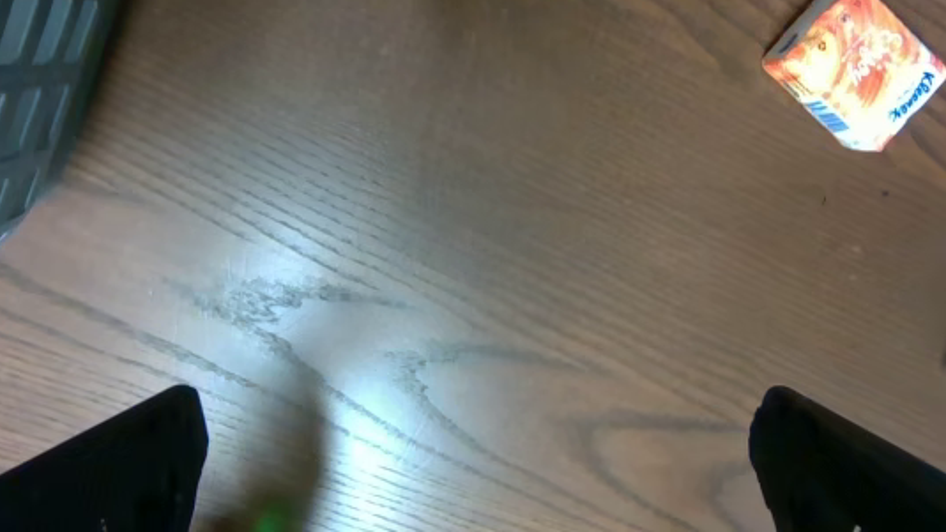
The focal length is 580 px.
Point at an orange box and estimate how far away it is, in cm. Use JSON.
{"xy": [851, 62], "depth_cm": 27.8}
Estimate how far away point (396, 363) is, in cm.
31.7
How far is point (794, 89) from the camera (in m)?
0.290
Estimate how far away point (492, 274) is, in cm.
31.2
